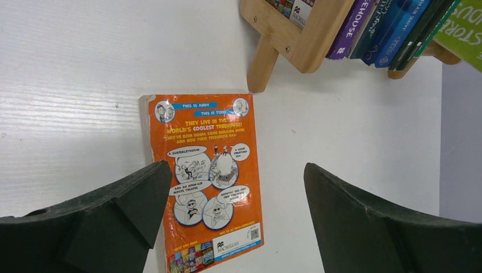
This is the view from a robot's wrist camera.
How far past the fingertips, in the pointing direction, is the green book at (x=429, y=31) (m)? The green book at (x=429, y=31): 0.164 meters.
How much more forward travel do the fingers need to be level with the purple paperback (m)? The purple paperback: 0.135 meters.
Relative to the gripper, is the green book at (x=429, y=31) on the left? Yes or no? no
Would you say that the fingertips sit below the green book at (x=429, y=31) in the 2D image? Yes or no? Yes.
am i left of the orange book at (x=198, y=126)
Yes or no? no
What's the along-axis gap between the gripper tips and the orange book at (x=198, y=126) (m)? 0.097 meters ahead.
